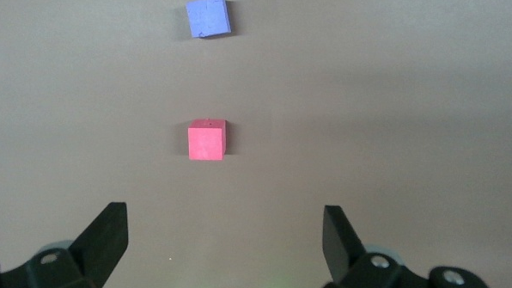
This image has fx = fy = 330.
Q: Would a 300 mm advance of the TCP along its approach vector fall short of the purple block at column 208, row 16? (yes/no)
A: yes
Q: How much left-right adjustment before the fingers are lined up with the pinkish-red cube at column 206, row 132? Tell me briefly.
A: Should be 60 mm left.
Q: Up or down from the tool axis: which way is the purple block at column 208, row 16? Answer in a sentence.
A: It's up.
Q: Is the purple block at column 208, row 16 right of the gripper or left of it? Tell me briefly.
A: My answer: left.
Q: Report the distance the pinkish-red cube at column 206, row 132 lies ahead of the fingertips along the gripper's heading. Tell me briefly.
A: Approx. 417 mm.
